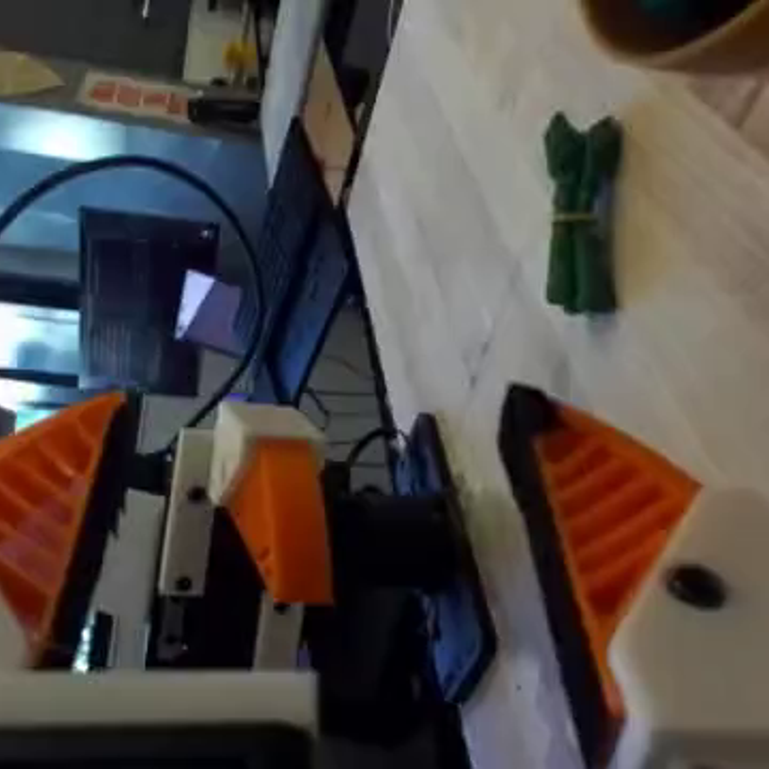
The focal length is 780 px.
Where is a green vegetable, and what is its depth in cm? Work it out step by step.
Pixel: (579, 182)
Endpoints: (583, 131), (583, 315)
Apparent size = 315 - 131 = 184 px
Real size ≈ 9.2 cm
Depth = focal length * real size / apparent size = 780 * 9.2 / 184 = 39.0 cm
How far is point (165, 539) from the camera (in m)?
0.341
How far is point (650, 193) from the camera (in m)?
0.355
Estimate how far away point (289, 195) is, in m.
1.153
